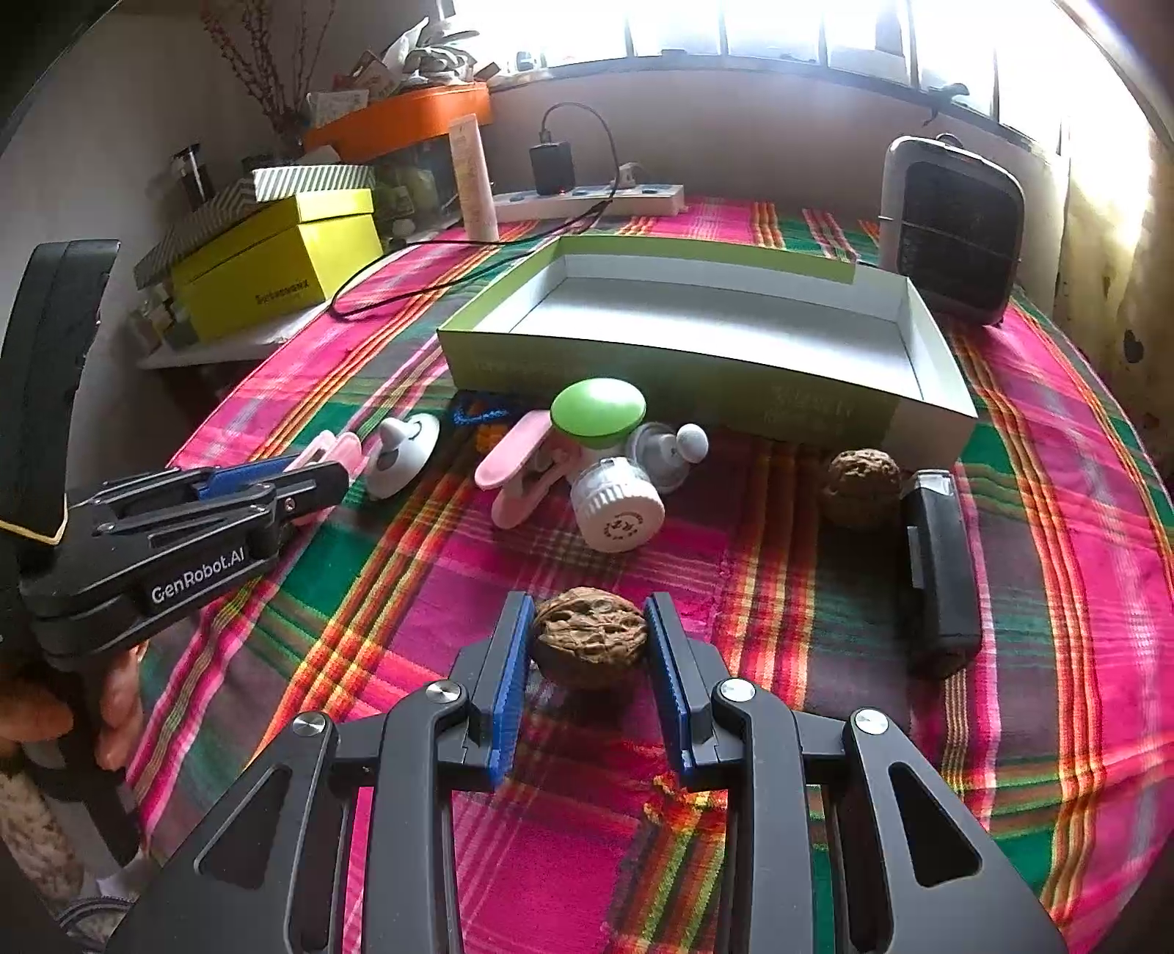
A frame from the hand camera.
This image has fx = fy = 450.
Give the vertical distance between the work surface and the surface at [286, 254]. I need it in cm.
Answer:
6.7 cm.
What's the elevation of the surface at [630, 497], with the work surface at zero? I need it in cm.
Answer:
2.5 cm.
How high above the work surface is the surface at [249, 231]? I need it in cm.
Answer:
11.3 cm.
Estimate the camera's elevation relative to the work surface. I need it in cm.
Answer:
12.5 cm.
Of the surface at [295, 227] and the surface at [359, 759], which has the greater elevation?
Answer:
The surface at [295, 227].
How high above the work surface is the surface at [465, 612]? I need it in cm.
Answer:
0.0 cm.
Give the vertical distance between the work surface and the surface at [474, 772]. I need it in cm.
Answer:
4.8 cm.
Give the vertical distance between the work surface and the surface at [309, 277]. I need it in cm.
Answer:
3.2 cm.
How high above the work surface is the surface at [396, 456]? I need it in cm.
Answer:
1.9 cm.
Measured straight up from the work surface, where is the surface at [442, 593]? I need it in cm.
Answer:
0.0 cm.
